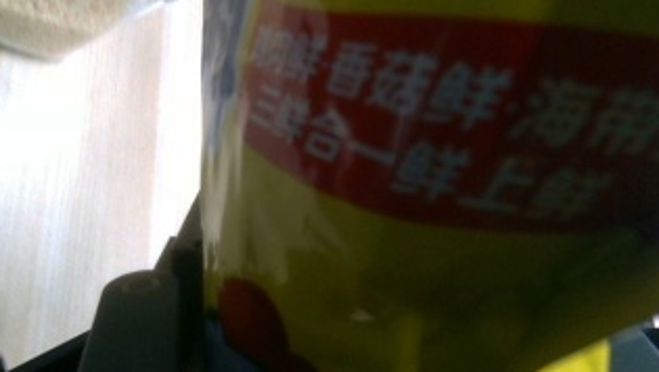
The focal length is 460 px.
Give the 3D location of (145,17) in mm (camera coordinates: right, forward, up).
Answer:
(-101, 239, 93)

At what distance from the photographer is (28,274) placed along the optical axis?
0.510 feet

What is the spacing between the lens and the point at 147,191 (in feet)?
0.710

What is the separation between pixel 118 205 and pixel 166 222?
3.0 cm

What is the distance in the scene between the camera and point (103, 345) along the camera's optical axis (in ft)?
0.207

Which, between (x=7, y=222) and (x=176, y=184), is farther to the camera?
(x=176, y=184)

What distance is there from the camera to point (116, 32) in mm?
218

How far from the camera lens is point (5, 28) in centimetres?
15.3

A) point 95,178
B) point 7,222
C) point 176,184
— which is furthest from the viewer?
point 176,184

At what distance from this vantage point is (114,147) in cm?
20.3

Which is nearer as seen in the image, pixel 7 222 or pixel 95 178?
pixel 7 222

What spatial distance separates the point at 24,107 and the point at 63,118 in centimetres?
1.7

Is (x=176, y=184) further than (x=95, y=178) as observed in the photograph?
Yes

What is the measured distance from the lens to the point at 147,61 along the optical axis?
235 millimetres

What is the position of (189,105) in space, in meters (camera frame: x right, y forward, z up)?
(-0.082, 0.260, 0.047)

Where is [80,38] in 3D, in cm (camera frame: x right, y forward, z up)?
(-9.8, 16.8, 5.8)

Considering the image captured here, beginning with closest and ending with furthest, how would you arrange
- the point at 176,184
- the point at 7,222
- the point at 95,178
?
the point at 7,222, the point at 95,178, the point at 176,184

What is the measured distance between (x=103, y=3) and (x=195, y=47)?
0.127 meters

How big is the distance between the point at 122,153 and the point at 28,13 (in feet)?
0.239

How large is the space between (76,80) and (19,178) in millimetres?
54

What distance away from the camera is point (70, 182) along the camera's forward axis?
0.178 metres

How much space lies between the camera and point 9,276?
149mm

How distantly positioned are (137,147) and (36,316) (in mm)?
91
